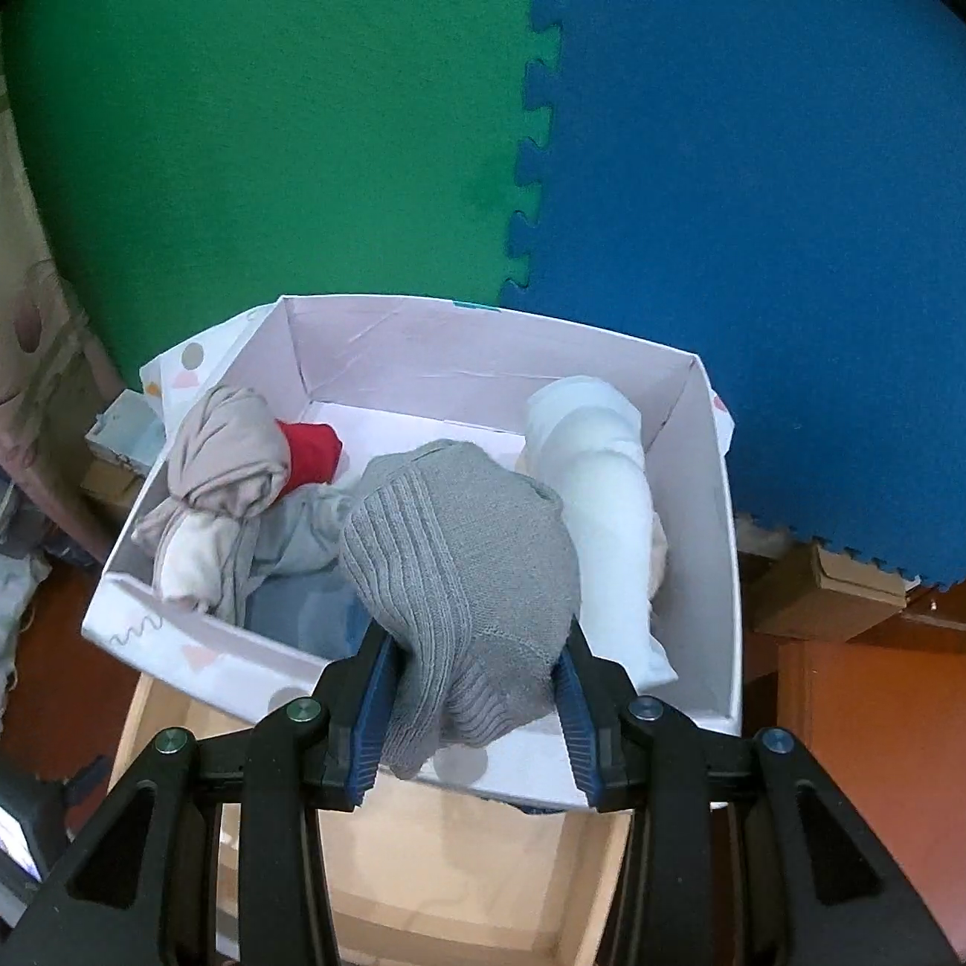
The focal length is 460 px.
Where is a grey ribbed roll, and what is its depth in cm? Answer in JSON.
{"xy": [457, 549], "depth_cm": 9.8}
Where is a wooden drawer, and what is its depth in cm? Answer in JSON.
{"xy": [436, 877], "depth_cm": 29.2}
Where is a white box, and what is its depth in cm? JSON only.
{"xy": [399, 370], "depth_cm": 32.9}
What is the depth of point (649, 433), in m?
0.33
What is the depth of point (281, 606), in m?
0.23
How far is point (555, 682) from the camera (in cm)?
9.9
